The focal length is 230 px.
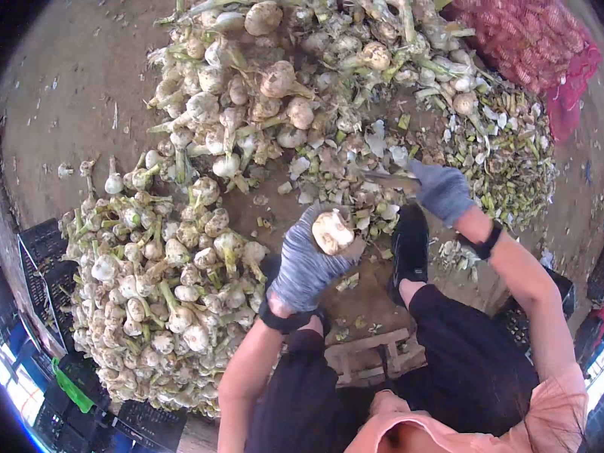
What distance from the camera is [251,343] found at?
0.286m

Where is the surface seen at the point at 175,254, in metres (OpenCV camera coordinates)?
(-0.270, 0.057, 0.437)

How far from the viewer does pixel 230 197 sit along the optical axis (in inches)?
19.51

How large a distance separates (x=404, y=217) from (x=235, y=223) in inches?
14.73

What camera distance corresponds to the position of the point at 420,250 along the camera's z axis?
46.3 centimetres

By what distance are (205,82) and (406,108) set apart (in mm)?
413

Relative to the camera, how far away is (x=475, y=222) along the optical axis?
28.7cm

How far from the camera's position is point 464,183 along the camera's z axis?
0.306 meters

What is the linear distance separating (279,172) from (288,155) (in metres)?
0.040

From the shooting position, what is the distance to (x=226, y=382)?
0.274 m

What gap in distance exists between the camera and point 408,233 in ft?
1.544

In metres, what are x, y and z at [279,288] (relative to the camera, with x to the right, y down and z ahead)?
(-0.028, 0.077, 0.282)

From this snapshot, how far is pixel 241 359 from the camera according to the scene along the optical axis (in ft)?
0.918

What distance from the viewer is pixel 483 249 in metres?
0.281

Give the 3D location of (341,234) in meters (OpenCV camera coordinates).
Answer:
(0.044, 0.009, 0.254)

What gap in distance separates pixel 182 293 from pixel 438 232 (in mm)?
610
